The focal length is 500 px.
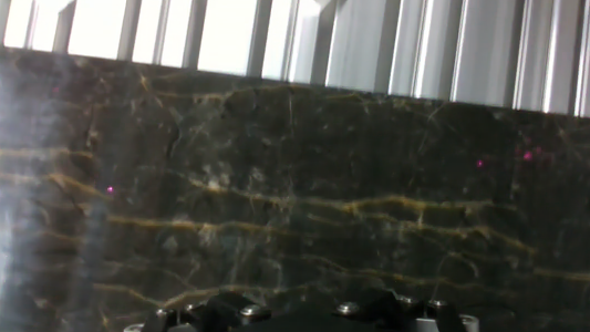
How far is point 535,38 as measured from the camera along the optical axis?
1.001ft

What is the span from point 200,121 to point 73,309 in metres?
0.132

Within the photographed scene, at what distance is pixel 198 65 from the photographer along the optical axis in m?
0.306

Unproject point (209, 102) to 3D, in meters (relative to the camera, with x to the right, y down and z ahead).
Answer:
(-0.052, -0.039, 0.304)

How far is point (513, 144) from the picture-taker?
298 mm

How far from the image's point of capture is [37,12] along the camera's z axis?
30.9cm

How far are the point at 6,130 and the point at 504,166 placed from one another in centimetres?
29.8

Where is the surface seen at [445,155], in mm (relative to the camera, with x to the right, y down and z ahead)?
(91, -6, 299)

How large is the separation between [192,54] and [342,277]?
16.2cm

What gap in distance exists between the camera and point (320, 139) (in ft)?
0.988

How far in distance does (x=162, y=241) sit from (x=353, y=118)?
0.135 m

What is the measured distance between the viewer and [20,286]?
0.299 metres

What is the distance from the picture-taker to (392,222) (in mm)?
297

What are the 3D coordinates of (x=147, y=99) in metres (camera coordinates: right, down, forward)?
(-0.089, -0.040, 0.304)

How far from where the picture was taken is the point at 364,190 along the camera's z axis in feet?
0.980

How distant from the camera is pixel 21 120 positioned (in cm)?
30.4

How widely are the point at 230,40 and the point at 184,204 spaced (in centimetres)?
10.3

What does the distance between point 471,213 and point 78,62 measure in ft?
0.829
